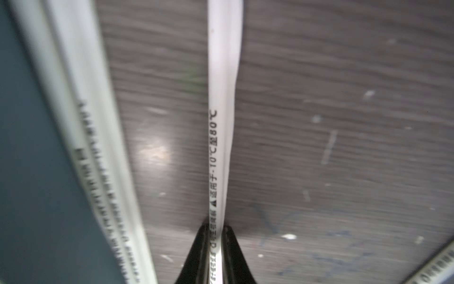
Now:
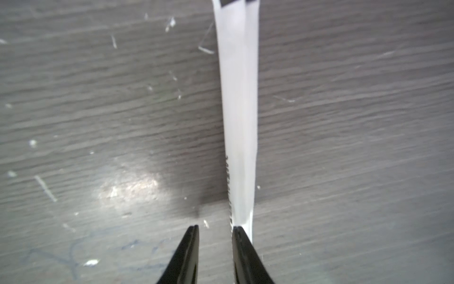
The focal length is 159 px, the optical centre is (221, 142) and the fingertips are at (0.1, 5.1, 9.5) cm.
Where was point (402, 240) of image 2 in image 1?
out of view
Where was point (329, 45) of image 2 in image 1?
out of view
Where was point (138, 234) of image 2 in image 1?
[356, 226]
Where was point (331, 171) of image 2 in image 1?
out of view
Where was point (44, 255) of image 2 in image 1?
[258, 213]
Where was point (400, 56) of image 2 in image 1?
out of view
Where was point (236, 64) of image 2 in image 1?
out of view
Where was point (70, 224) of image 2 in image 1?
[310, 193]
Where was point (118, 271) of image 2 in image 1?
[301, 253]
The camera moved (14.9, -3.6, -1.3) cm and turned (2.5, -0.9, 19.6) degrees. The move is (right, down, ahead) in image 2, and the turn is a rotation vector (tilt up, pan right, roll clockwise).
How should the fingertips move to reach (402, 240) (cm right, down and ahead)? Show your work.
Match in image 1: out of view, so can't triangulate
Depth ≈ 13.9 cm
Right of the camera ≈ 15.9 cm
Down from the camera ≈ 8.0 cm
Offset = (right, down, depth) - fingertips = (15.9, 8.0, 13.9) - (0.1, 5.1, 9.5) = (15.8, 2.9, 4.4) cm
If I closed now, would that point be between the fingertips? no
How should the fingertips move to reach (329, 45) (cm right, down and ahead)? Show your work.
Match in image 1: out of view, so can't triangulate
Depth ≈ 8.0 cm
Right of the camera ≈ 5.5 cm
Down from the camera ≈ -4.6 cm
Offset = (right, down, depth) - fingertips = (5.5, -4.6, 8.0) - (0.1, 5.1, 9.5) = (5.4, -9.7, -1.5) cm
If I closed now, would that point be between the fingertips? no
